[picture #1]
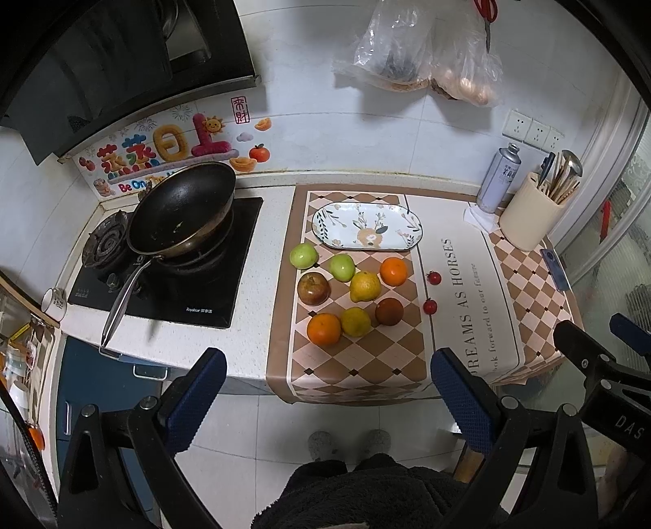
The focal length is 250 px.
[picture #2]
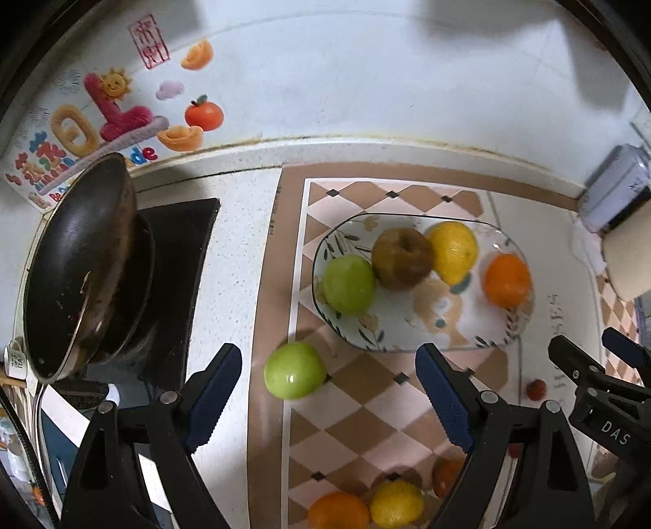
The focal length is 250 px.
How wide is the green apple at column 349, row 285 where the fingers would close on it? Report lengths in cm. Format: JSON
{"value_cm": 4.9}
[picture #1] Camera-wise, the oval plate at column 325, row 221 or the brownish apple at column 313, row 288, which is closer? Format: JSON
{"value": "brownish apple"}
